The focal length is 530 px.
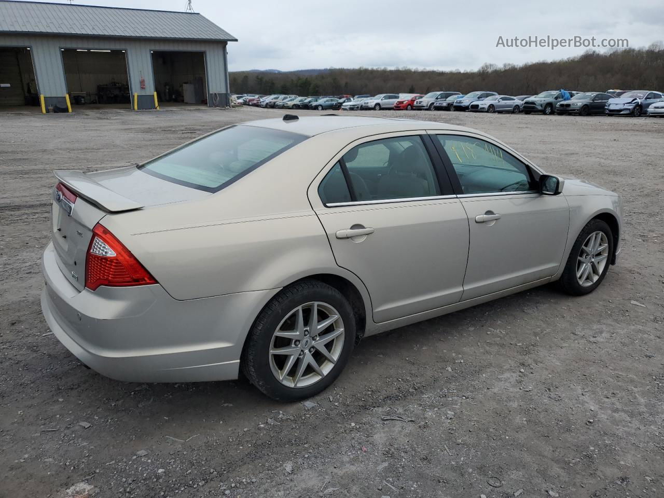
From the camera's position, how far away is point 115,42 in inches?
1227

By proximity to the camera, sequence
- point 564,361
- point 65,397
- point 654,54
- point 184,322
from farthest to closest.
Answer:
1. point 654,54
2. point 564,361
3. point 65,397
4. point 184,322

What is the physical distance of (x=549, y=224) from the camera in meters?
4.23

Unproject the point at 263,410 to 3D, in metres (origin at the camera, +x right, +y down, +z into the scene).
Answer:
(-0.40, 0.94, 3.07)

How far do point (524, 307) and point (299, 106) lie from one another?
50506 mm

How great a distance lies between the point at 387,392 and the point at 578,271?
2447 mm

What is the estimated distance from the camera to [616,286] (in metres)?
5.04

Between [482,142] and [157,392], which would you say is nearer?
[157,392]

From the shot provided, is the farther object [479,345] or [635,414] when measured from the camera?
[479,345]

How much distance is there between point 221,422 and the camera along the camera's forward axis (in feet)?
9.72

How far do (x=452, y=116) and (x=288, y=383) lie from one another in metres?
30.0

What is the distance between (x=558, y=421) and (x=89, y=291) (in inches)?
105

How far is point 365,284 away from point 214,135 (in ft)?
5.52

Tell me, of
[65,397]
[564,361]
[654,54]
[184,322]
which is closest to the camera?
[184,322]

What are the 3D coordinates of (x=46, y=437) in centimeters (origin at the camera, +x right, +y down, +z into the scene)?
(-151, 99, 278)

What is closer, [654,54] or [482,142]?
[482,142]

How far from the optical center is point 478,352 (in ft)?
12.5

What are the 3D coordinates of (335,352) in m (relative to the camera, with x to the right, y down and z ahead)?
(0.02, 0.63, 3.21)

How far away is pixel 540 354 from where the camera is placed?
3775 mm

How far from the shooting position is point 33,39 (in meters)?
29.1

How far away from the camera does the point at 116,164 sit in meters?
11.7

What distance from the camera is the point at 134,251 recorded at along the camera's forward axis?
250 centimetres

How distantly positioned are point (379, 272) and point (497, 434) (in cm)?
114
